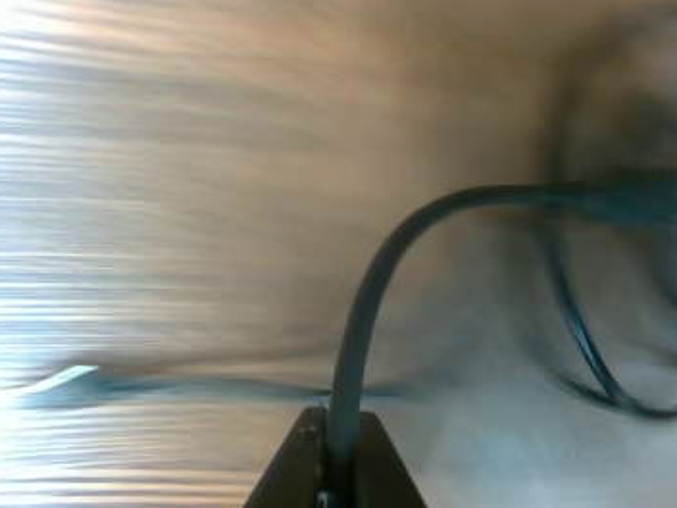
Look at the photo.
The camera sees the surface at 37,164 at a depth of 157 mm.
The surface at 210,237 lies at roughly 173 mm from the camera.
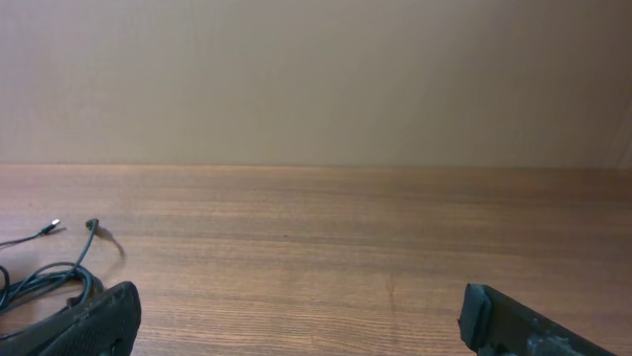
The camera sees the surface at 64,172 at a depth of 618 mm.
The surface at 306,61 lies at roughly 556 mm from the camera.
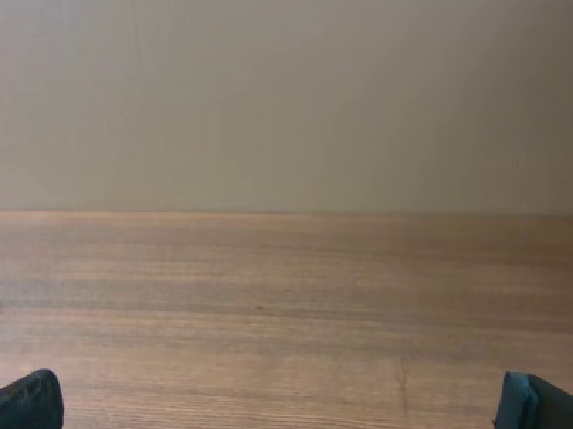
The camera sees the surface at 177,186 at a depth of 637 mm.
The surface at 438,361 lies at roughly 366 mm from the camera.
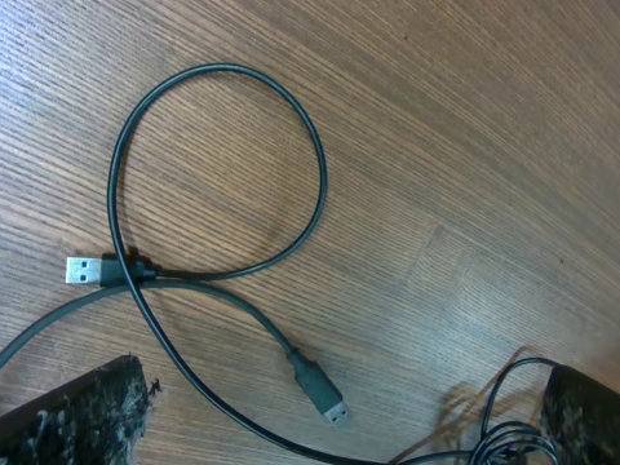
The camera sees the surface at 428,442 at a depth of 271 mm.
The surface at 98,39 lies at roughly 177 mm from the camera.
